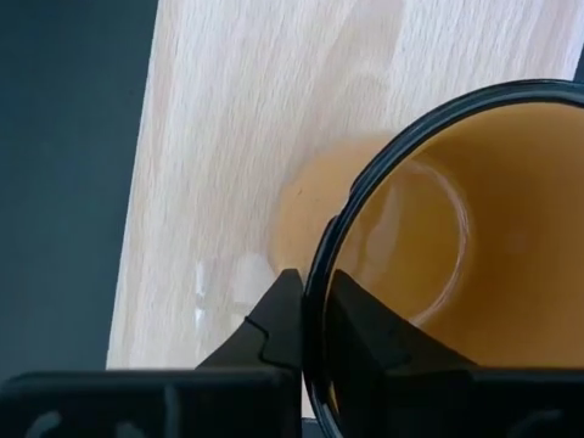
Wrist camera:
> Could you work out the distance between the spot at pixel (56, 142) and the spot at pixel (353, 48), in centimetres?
approx 14.7 centimetres
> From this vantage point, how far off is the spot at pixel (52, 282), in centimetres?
About 19.5 centimetres from the camera.
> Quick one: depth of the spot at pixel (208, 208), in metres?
I'd estimate 0.180 metres.
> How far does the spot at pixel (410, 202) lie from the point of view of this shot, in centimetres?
Around 16.1 centimetres.
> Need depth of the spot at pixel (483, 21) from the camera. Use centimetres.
It's 19.3 centimetres away.
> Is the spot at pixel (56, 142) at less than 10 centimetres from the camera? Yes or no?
No
